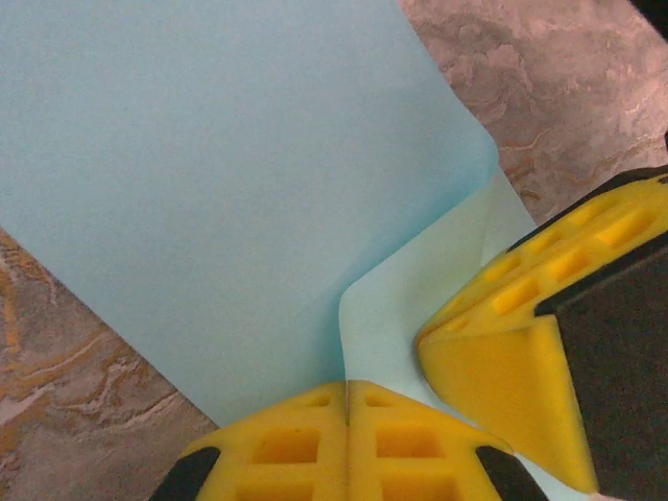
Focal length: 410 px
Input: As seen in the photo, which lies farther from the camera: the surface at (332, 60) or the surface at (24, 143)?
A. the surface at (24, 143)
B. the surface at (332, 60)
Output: B
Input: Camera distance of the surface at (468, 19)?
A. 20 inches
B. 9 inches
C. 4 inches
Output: C
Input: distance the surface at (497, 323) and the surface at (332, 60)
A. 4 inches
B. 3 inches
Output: B
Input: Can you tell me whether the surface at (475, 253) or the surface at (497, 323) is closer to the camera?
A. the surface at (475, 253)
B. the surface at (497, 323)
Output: B
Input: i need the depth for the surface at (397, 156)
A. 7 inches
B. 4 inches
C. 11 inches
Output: B
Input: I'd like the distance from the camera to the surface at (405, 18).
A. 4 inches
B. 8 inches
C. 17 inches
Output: A
